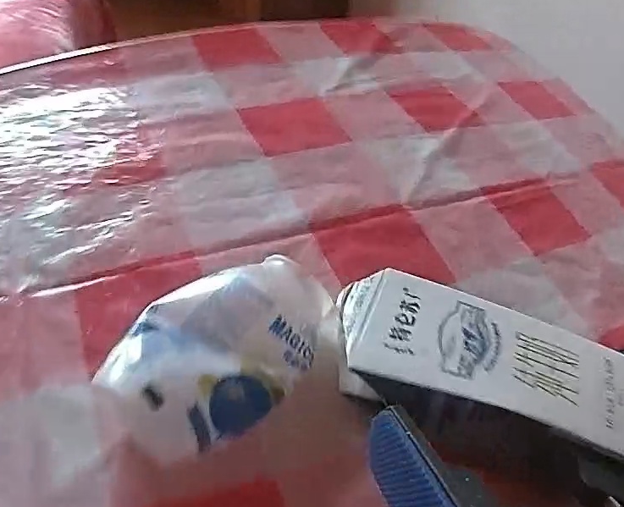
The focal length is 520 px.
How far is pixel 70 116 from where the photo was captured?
0.302 m

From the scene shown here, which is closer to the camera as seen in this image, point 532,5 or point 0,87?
point 0,87

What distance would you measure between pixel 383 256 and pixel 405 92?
0.173 meters

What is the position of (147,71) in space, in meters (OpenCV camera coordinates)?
(-0.114, -0.134, 0.348)

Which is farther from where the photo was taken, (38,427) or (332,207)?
(332,207)

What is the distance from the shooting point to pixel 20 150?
0.274 m

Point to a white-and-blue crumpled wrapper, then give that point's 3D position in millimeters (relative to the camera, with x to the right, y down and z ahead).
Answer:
[229, 360], at (-27, 35, 168)

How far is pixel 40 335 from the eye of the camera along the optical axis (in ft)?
0.633

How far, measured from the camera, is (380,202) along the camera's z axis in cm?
27.9

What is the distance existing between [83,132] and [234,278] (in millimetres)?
170

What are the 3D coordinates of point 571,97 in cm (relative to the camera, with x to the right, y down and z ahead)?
(24.7, -14.0, 42.3)

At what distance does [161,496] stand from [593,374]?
0.559 ft

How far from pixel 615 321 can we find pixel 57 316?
0.278 m

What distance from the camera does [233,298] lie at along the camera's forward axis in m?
0.187

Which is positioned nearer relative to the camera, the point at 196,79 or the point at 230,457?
the point at 230,457

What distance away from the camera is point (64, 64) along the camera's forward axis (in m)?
0.348

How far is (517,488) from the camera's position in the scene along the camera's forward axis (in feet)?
0.583

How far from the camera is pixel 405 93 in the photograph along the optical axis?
1.207 feet
